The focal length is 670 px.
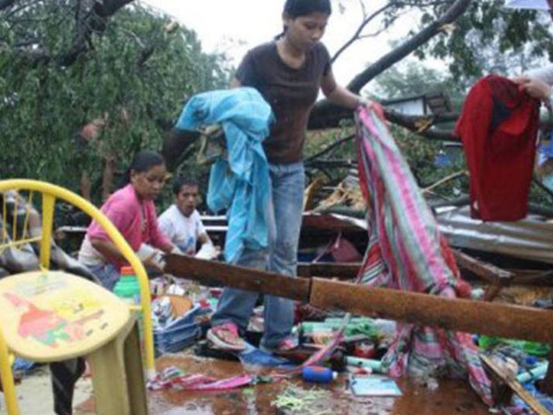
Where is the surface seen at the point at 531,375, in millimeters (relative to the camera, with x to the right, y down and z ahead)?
(1265, 835, 3316)

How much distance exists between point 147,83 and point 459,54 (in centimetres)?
518

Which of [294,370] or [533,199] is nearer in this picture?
[294,370]

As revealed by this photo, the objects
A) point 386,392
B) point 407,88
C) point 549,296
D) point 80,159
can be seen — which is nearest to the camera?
point 386,392

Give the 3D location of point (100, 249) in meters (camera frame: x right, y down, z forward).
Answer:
(-0.99, 0.24, 3.77)

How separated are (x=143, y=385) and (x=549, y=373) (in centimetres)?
168

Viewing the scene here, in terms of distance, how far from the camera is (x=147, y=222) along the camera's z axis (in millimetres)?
4222

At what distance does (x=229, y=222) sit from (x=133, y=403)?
1546 millimetres

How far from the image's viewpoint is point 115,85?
538 centimetres

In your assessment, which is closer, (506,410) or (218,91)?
(506,410)

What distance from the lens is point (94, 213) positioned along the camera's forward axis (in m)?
2.27

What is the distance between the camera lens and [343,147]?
36.6 feet

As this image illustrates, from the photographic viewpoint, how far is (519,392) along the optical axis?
2690 millimetres

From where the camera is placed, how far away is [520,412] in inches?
111

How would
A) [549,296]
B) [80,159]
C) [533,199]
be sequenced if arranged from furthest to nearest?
1. [533,199]
2. [80,159]
3. [549,296]

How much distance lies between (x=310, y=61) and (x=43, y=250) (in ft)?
6.38

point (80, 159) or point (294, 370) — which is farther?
point (80, 159)

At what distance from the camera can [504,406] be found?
285cm

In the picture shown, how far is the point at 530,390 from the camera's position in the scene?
3170 mm

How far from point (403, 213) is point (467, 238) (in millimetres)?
3002

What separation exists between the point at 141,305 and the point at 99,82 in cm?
370

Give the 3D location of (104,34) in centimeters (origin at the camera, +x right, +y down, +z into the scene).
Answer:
(-144, -144, 557)

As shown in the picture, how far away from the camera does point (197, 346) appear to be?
380 cm
